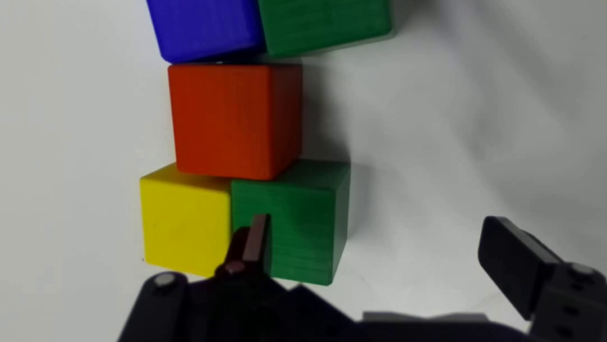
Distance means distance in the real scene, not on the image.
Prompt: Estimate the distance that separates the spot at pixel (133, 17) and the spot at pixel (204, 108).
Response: 9.6 centimeters

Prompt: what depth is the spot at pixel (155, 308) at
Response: 9.3 centimeters

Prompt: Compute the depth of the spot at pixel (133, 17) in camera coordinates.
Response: 22.4 centimeters

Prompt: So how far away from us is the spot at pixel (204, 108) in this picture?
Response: 17.3 centimeters

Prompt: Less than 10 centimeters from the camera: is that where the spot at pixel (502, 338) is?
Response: yes

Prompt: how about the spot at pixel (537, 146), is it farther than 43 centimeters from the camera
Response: no

